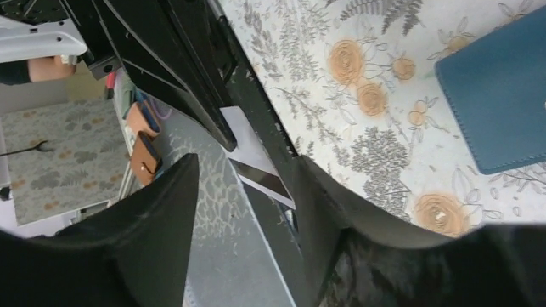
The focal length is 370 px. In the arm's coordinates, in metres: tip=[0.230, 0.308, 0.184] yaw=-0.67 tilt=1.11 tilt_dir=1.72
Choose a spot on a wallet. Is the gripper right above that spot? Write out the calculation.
Wallet: at (523, 80)
Spot straight below the gripper: (452, 110)
Offset right in the picture ~ 0.036 m
Offset up in the picture ~ 0.024 m
Picture right, in the arm's axes = (cos(yaw), sin(yaw)) = (cos(-0.67), sin(-0.67)) = (0.784, -0.621)
Picture up, in the arm's axes = (-sin(yaw), cos(yaw)) = (0.621, 0.784)
Move = offset right * picture right + offset up * picture up = 0.036 * (0.784, -0.621) + 0.024 * (0.621, 0.784) = (0.043, -0.004) m
Goal = tip + move = (0.230, 0.308) + (0.043, -0.004) = (0.273, 0.304) m
Distance to move = sqrt(0.043**2 + (-0.004)**2) = 0.043 m
Lined up (within 0.02 m)? 0.043 >= 0.02, so no
